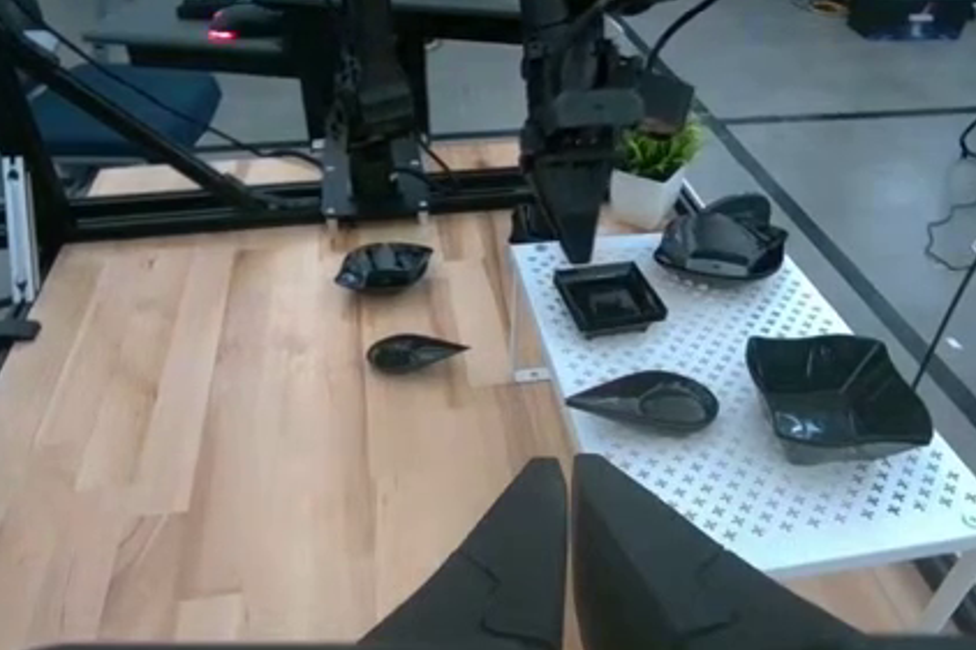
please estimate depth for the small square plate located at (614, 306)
53 cm
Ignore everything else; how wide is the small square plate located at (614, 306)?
6 cm
